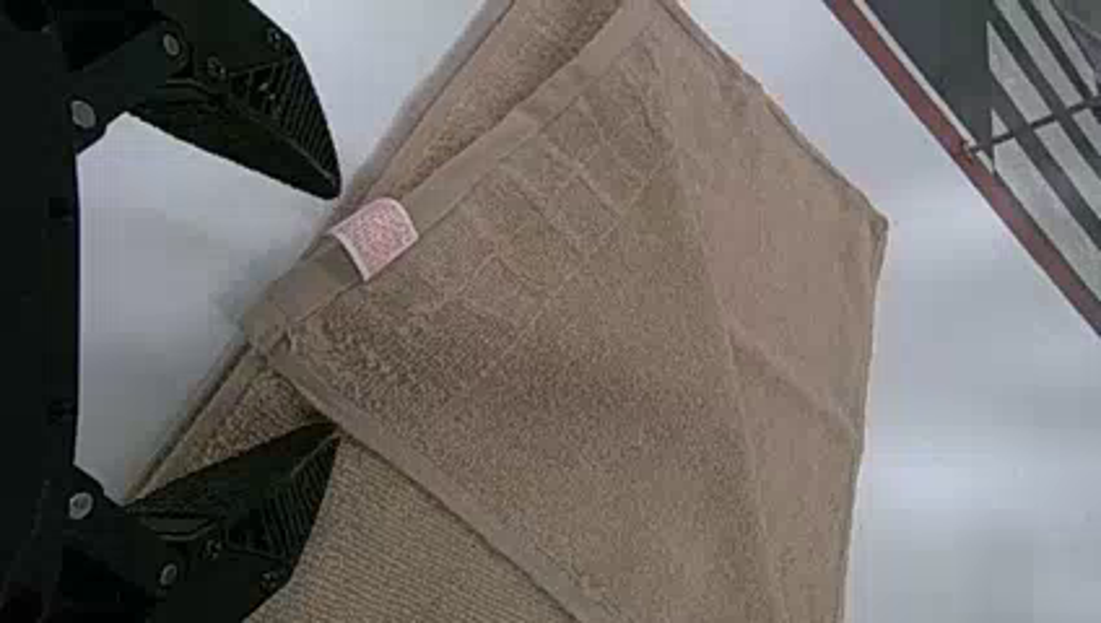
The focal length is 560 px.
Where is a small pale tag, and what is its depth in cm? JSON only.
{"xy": [377, 232], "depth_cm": 21.1}
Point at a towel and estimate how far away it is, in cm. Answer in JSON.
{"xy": [585, 372], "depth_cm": 25.5}
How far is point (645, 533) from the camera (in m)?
0.258
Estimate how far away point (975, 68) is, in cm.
351.3
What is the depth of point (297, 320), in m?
0.199
